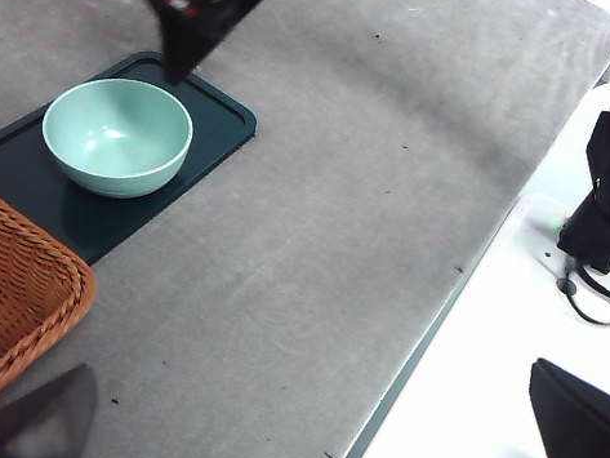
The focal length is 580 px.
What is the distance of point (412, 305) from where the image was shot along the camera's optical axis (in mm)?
520

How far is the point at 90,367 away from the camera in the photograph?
0.44 m

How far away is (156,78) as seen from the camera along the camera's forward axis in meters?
0.64

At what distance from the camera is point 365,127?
25.91 inches

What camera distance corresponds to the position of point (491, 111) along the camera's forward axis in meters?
0.72

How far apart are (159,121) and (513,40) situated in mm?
534

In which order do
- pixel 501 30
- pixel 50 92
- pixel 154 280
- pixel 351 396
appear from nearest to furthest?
pixel 351 396 < pixel 154 280 < pixel 50 92 < pixel 501 30

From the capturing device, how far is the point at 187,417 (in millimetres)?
426

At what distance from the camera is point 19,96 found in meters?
0.59

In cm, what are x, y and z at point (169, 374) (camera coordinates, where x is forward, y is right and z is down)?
(44.3, -10.2, 11.0)

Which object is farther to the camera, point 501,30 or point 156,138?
point 501,30

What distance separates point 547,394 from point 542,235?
0.53m

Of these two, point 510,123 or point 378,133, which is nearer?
point 378,133

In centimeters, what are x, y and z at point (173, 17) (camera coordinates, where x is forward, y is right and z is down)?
(47.1, -10.4, -16.8)

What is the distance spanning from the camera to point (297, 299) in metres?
0.50

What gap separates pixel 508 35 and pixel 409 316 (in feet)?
1.69

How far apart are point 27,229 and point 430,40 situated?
57.5 cm

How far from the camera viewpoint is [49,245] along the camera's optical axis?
417 millimetres

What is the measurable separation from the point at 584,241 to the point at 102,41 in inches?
21.79

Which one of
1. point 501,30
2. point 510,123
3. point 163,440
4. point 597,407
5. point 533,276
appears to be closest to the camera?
point 597,407

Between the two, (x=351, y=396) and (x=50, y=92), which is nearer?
(x=351, y=396)

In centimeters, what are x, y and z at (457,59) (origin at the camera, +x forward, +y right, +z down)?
(77.1, 20.0, -22.2)

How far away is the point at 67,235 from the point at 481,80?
0.53 metres
